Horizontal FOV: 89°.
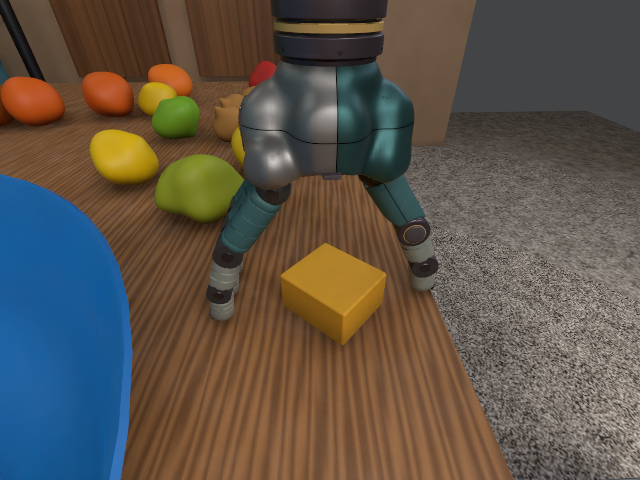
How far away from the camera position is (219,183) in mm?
508

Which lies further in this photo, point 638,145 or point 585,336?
point 638,145

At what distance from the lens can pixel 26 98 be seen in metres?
0.869

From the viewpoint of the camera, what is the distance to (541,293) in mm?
1507

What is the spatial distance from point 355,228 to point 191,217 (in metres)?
0.254

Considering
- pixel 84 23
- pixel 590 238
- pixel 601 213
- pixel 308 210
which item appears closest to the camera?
pixel 308 210

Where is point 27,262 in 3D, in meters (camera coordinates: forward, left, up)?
(0.271, 0.242, -0.019)

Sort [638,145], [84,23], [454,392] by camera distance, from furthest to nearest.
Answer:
[638,145], [84,23], [454,392]

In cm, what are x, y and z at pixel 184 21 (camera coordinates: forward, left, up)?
(235.0, 97.0, 156.4)

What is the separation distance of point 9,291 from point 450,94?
3.061 metres

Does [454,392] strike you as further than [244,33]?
No

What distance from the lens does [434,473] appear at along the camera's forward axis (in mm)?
253

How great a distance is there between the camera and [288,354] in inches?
13.28

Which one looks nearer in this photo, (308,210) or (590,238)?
(308,210)

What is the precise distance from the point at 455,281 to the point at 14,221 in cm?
159.6

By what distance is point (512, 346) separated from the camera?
127.9cm

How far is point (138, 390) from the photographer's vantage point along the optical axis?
12.07 inches

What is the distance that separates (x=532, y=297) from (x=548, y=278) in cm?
18.9

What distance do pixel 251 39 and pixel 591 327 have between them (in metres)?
2.647

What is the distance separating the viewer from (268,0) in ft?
7.414

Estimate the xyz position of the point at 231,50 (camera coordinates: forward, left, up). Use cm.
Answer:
(242.7, 65.4, 140.0)

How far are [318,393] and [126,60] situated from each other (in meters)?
2.960

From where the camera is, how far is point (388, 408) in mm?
293
